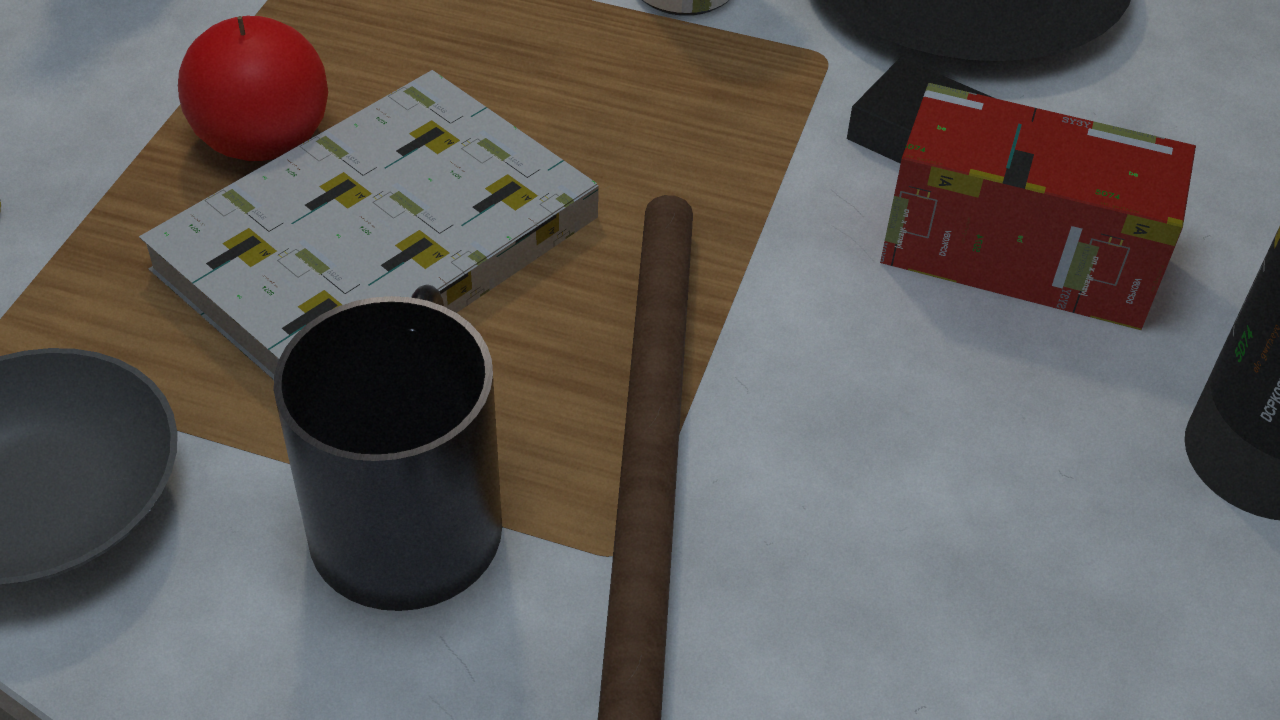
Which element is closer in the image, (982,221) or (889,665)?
(889,665)

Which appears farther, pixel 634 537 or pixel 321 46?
pixel 321 46

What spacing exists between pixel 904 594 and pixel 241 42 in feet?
1.42

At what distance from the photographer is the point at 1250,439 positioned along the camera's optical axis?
67.9cm

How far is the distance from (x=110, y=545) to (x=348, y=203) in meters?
0.23

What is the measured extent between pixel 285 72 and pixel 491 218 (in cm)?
13.2

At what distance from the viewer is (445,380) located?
66.3 centimetres

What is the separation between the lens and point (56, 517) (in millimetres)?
678

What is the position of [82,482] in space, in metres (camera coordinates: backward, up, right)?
(-0.691, -0.055, -0.248)

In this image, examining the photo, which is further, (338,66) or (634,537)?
(338,66)

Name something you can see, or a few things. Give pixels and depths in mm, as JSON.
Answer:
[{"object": "book", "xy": [372, 218], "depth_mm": 781}]

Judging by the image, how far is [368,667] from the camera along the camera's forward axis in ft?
2.10

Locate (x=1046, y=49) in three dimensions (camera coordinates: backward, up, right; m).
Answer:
(-0.900, 0.180, 0.236)

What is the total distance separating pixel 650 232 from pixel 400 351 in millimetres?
176

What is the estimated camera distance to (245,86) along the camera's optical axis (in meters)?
0.79

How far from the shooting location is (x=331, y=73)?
0.89m

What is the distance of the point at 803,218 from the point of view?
82.6cm

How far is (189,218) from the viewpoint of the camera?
0.78 m
